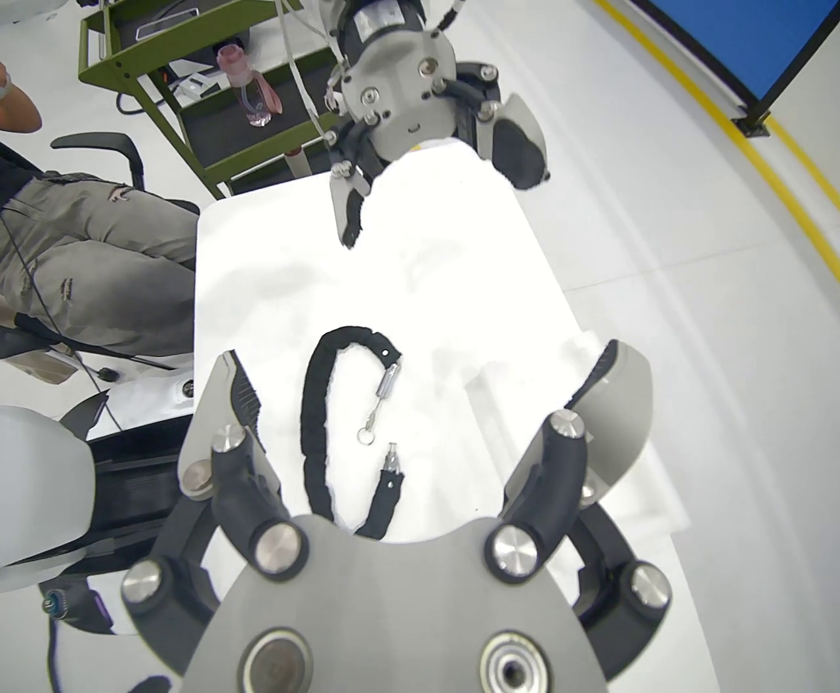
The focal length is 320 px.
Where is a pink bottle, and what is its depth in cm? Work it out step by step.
Pixel: (249, 85)
Endpoints: (234, 91), (263, 76)
Apparent size = sqrt((263 - 234)^2 + (91 - 76)^2) = 33 px
Physical size ≈ 9.3 cm
Distance from the camera = focal length * physical size / apparent size = 320 * 9.3 / 33 = 90.2 cm
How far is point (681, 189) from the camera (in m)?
1.27
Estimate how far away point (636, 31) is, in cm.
167.8
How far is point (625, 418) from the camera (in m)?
0.08
